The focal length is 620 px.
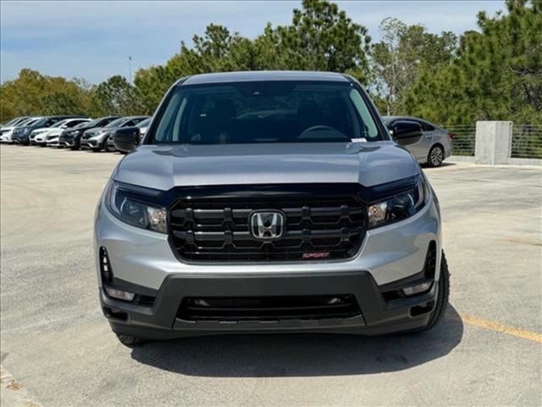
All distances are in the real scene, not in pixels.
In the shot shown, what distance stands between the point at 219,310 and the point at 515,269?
3489 millimetres

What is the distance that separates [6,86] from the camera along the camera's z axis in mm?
68312

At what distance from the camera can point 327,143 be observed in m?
4.08

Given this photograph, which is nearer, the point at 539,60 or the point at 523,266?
the point at 523,266

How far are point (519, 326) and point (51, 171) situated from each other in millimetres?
15593

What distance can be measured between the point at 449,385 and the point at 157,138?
2.56 metres

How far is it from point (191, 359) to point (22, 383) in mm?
1002

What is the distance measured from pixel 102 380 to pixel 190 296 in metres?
0.92

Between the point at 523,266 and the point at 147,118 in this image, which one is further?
the point at 147,118

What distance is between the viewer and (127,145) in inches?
197

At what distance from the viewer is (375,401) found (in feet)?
10.4

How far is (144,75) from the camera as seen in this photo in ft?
157

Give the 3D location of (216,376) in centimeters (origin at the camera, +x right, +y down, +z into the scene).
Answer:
(-31, 99, 352)

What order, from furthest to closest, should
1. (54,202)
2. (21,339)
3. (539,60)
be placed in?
(539,60) → (54,202) → (21,339)

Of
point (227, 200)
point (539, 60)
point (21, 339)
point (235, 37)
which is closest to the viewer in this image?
point (227, 200)

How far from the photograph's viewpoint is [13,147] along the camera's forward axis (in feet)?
110

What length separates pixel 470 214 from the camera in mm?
8750

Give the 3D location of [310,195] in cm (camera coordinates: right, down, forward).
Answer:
(20, -4, 311)

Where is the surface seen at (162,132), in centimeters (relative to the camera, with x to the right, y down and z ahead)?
(-80, -52, 453)

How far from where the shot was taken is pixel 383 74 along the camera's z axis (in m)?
42.1

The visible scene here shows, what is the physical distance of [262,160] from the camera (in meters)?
3.41

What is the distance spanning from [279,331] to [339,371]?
1.86 feet

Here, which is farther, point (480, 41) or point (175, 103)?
point (480, 41)
